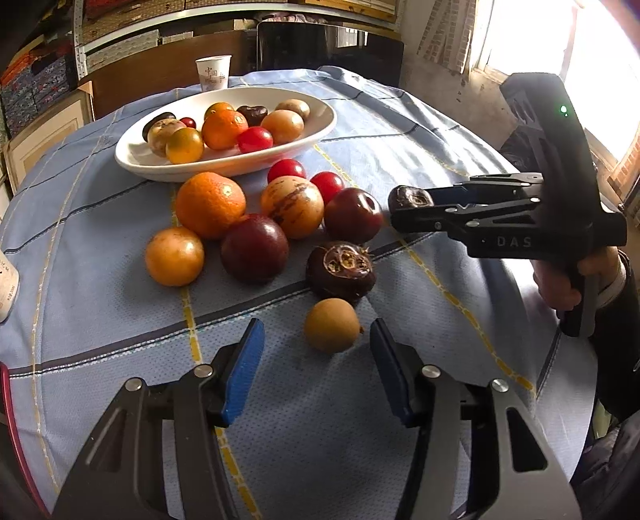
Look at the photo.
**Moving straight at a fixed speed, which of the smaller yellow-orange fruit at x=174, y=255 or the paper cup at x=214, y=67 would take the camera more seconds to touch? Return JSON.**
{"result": "the paper cup"}

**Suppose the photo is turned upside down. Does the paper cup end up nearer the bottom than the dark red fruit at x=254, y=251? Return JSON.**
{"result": "yes"}

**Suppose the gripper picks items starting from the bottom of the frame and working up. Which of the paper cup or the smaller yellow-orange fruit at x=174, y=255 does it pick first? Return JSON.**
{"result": "the smaller yellow-orange fruit"}

